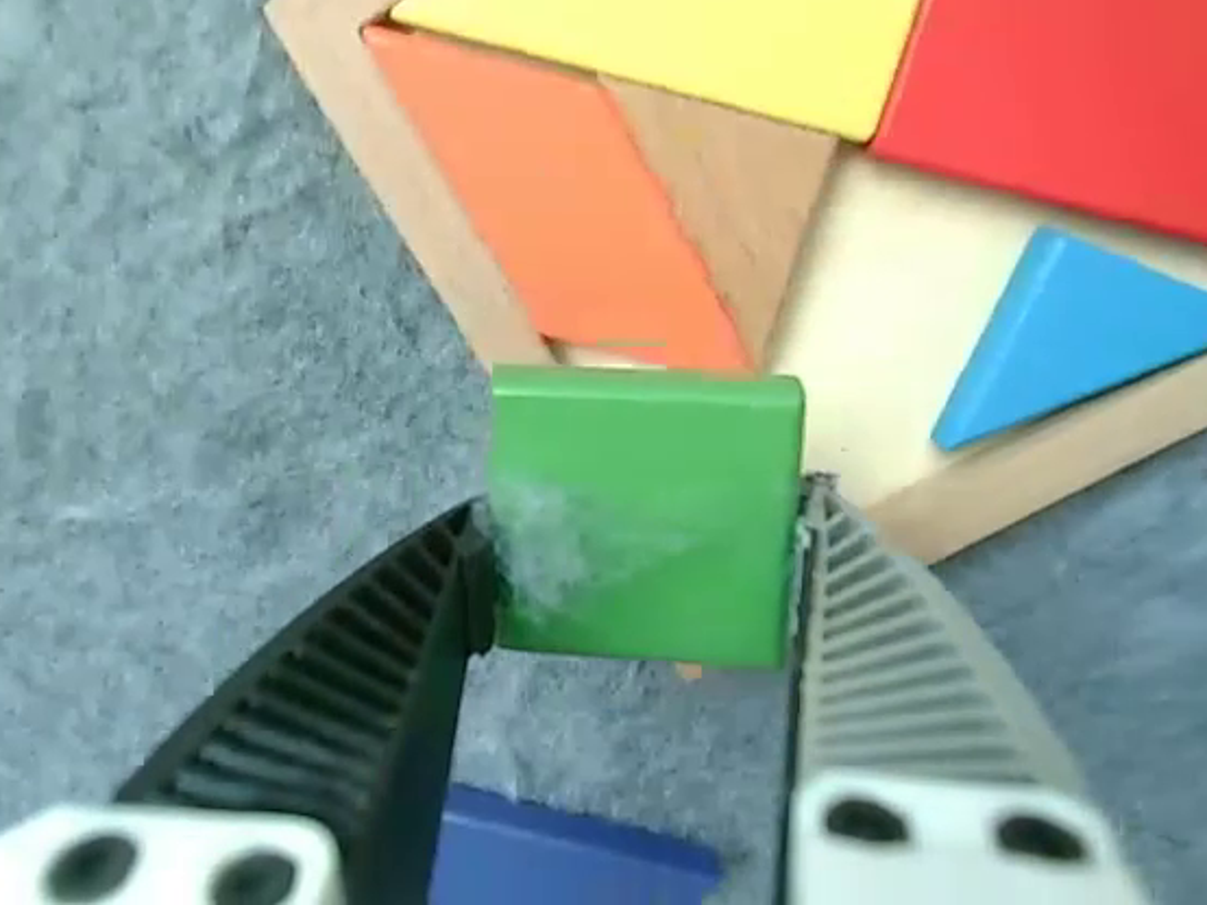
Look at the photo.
**Question:** Reading the image from left to right, which do you come to first, the blue triangle seen at [1088, 317] or the green square? Return JSON.
**Answer:** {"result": "the green square"}

**Question:** To push the green square toward the blue triangle seen at [1088, 317], should I put my hand on the right or left side of the green square, as seen from the camera? Return JSON.
**Answer:** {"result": "left"}

